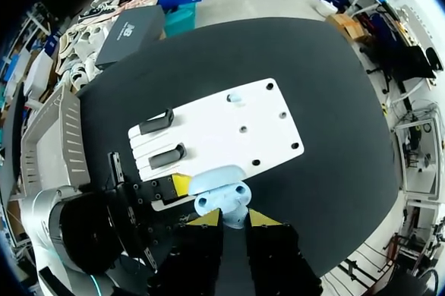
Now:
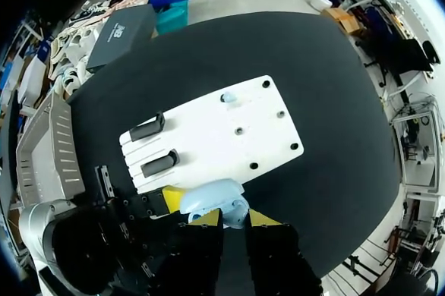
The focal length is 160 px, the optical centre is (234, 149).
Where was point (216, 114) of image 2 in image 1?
[222, 113]
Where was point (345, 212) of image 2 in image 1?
[344, 213]
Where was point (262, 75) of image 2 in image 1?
[266, 78]
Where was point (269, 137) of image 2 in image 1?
[272, 136]
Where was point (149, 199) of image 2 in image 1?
[158, 184]
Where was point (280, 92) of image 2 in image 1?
[283, 94]
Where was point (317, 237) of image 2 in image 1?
[316, 237]
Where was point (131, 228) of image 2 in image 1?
[138, 214]
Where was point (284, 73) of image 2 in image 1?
[288, 77]
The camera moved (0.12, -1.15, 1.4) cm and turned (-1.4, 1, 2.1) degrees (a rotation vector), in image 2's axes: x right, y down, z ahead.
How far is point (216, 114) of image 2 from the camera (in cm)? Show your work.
Same point in image 1: (222, 113)
Lens distortion: small
Without the rotation = (222, 113) rotated by (1.4, -1, -2.1) degrees = (218, 109)
Disparity in y = 109 − 114 = -5 px, too small to triangulate
Estimated depth ≈ 25.4 cm
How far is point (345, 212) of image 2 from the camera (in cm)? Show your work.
Same point in image 1: (344, 213)
Lens distortion: too large to triangulate
Estimated depth ≈ 29.1 cm
